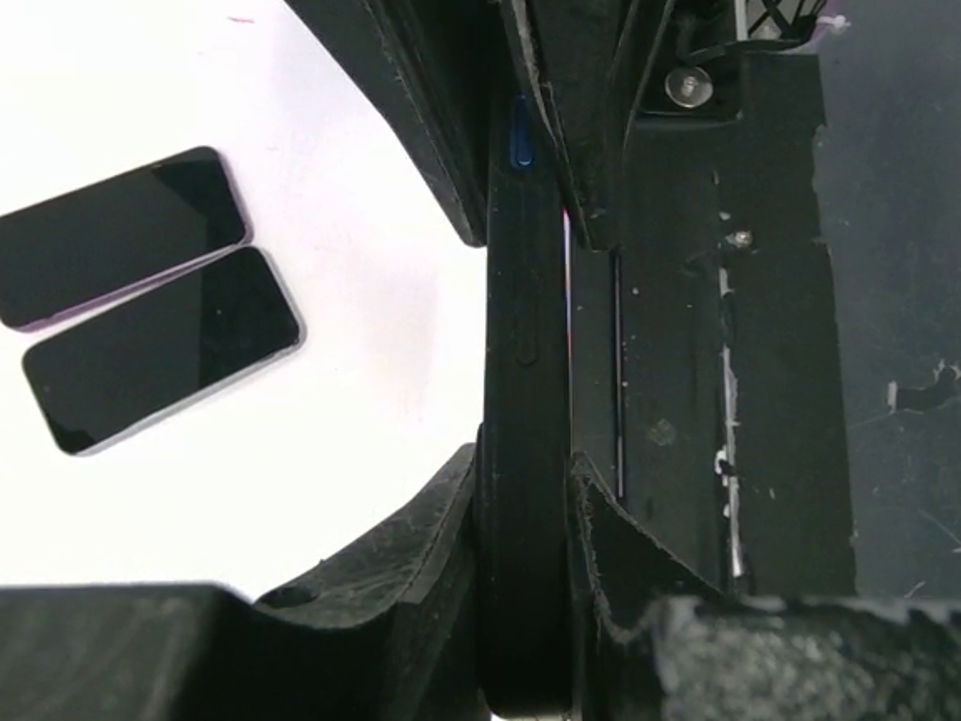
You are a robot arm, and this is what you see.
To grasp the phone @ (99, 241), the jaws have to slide left.
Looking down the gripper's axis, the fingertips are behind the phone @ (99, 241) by 24.4 centimetres.
